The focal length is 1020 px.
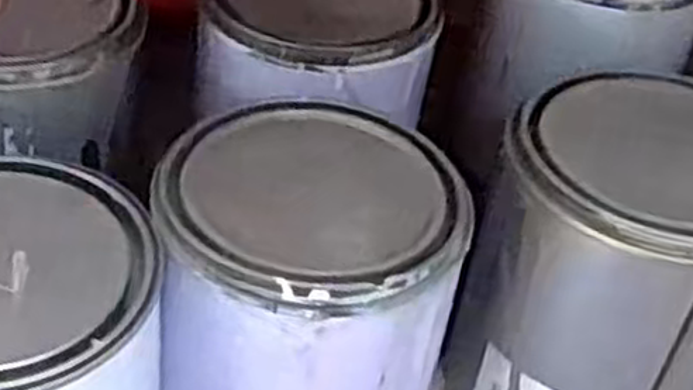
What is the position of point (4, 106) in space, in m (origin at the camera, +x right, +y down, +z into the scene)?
(-0.129, -0.034, 0.376)

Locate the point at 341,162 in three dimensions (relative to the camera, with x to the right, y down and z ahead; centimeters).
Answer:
(-0.2, -1.1, 34.9)

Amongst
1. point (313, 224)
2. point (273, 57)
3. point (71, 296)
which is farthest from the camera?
point (273, 57)

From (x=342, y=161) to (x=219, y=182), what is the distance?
4.4 cm

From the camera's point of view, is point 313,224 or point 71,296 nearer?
point 71,296

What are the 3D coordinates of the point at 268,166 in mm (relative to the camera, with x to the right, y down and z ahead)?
(-26, -9, 342)

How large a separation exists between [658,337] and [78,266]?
20.4 cm

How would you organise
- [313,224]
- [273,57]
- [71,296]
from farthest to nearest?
1. [273,57]
2. [313,224]
3. [71,296]

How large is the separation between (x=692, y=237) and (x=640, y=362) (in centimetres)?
5.8

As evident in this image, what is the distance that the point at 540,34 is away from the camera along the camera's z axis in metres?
0.479

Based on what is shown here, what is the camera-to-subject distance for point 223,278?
12.28 inches

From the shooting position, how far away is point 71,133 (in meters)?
0.395

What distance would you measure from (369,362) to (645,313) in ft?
0.347

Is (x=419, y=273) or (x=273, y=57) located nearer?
(x=419, y=273)

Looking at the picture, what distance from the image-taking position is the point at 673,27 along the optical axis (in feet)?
1.630

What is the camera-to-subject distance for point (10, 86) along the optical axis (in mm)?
371

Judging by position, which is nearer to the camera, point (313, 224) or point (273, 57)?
point (313, 224)

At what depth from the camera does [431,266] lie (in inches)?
12.77

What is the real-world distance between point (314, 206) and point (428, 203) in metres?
0.038

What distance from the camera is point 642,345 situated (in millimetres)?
380

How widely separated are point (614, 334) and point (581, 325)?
0.012 metres

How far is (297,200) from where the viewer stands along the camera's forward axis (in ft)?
1.108

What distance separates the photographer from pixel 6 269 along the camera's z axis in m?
0.301
